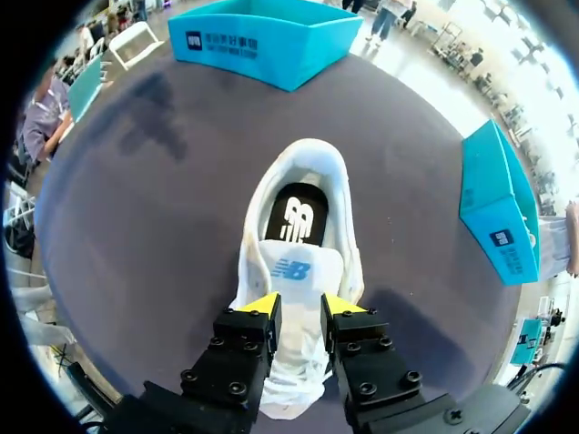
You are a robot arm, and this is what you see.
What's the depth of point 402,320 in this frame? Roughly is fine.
Depth: 0.21 m.
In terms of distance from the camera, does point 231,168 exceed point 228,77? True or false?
False.
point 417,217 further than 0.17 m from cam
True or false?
True.
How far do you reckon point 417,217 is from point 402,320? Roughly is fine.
Roughly 0.16 m in a straight line.
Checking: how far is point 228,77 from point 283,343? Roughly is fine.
0.43 m or so.
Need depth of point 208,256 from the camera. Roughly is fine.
Somewhere near 0.21 m.
